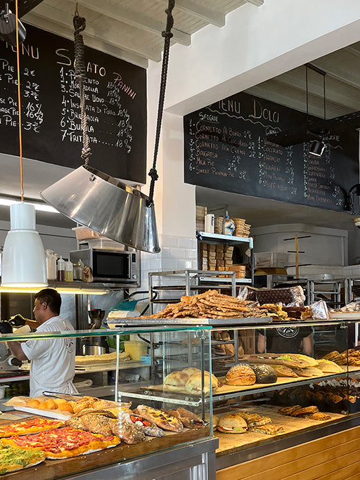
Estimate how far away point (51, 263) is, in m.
4.984
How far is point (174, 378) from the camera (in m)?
2.713
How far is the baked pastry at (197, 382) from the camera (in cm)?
271.3
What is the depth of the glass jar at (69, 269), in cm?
516.8
